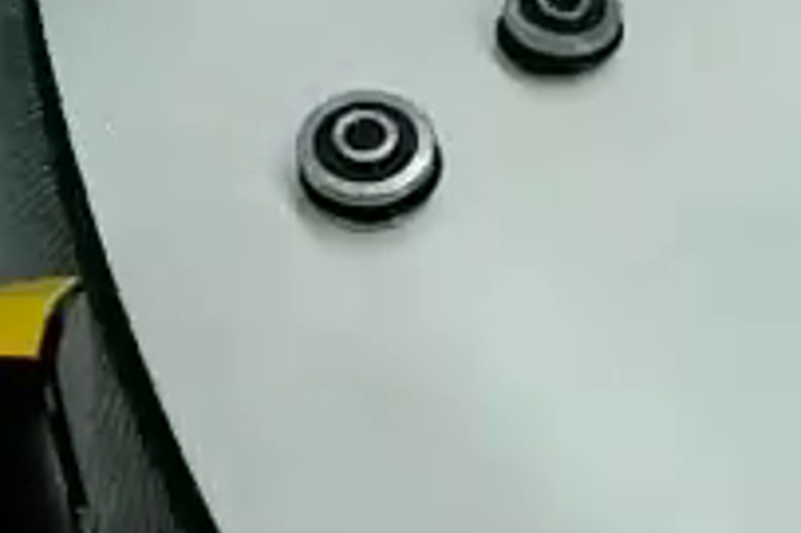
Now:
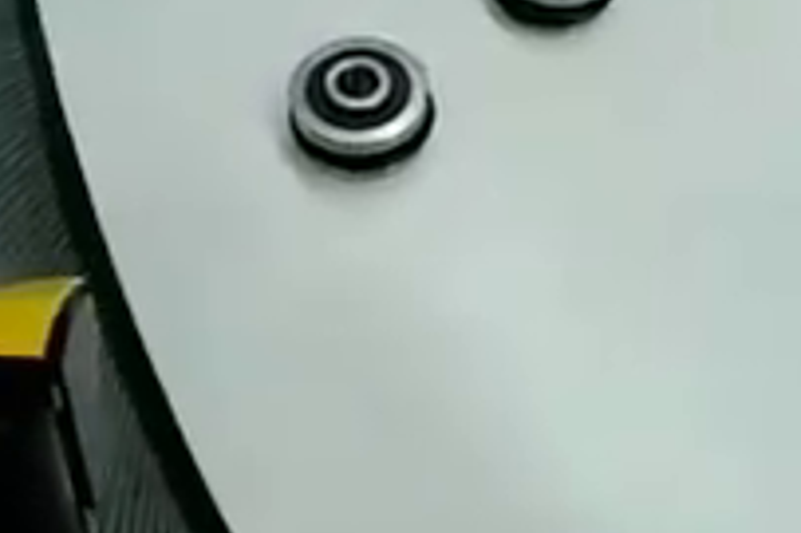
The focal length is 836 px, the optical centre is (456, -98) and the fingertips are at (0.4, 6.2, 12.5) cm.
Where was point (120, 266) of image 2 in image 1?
[132, 319]
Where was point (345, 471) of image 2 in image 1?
[357, 506]
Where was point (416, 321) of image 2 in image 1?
[426, 362]
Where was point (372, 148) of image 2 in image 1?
[380, 199]
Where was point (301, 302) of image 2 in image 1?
[313, 347]
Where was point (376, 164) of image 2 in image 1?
[383, 215]
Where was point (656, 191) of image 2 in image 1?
[661, 229]
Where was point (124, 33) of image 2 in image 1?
[138, 84]
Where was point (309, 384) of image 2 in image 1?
[322, 426]
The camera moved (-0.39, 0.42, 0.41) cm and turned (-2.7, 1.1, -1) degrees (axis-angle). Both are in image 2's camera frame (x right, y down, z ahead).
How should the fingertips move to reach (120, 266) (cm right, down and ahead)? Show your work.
In image 1: (132, 319)
Lens distortion: too large to triangulate
Depth ≈ 20.4 cm
Right of the camera ≈ -9.4 cm
Down from the camera ≈ 10.2 cm
Offset = (right, down, depth) − fingertips = (-9.4, 10.2, 20.4) − (0.4, 6.2, 12.5) = (-9.8, 4.0, 7.9) cm
Between the fingers? no
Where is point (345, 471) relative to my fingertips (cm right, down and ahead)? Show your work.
In image 1: (357, 506)
Lens distortion: too large to triangulate
Depth ≈ 16.5 cm
Right of the camera ≈ -2.7 cm
Down from the camera ≈ 13.6 cm
Offset = (right, down, depth) − fingertips = (-2.7, 13.6, 16.5) − (0.4, 6.2, 12.5) = (-3.1, 7.4, 4.0) cm
Between the fingers? no
